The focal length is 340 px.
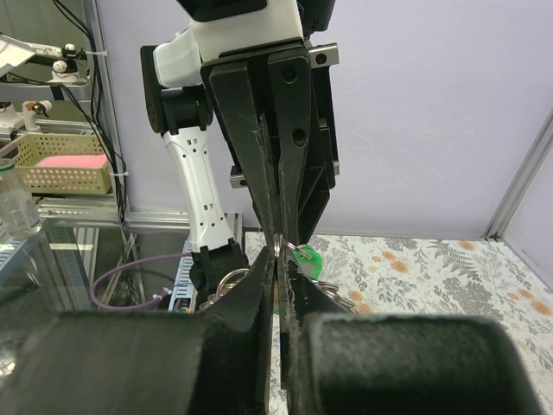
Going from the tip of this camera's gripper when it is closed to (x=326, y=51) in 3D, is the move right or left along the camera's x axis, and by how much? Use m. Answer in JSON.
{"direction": "right", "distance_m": 0.026}

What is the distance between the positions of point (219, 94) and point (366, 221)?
80.5 centimetres

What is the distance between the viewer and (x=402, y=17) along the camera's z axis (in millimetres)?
661

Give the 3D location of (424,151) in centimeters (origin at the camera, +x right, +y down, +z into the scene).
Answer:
(35.6, -14.7, 82.7)

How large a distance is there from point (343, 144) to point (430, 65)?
0.807 feet

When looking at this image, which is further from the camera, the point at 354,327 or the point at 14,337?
the point at 14,337

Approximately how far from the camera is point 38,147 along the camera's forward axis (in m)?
1.03

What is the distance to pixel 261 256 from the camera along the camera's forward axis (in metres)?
0.13

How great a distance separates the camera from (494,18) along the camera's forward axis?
26.43 inches

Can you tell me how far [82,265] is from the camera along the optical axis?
0.83 metres

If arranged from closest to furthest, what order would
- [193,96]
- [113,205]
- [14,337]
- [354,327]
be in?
1. [354,327]
2. [193,96]
3. [14,337]
4. [113,205]

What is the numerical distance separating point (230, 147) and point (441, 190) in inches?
32.82

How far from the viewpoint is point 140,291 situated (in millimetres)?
656

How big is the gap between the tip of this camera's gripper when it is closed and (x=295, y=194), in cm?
4.6

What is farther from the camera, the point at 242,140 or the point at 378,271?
the point at 378,271

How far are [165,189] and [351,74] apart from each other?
0.51 m

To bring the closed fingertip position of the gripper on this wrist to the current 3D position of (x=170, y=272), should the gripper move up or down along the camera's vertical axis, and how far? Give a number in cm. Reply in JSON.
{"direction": "down", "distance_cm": 11.0}

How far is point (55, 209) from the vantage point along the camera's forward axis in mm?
829

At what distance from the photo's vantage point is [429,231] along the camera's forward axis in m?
0.97

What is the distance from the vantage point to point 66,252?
817 mm

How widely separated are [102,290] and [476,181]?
3.029 ft

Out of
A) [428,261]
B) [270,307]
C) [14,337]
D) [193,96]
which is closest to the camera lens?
[270,307]

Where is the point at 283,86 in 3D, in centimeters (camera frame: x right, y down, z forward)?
(0.2, -6.5, 17.4)

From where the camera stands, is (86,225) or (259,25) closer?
(259,25)

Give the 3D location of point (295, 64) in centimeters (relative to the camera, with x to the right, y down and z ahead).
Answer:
(0.8, -7.4, 16.9)

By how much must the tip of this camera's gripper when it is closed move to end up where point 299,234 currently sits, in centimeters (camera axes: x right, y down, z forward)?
(1.2, -0.5, 5.0)

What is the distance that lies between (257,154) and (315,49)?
64 mm
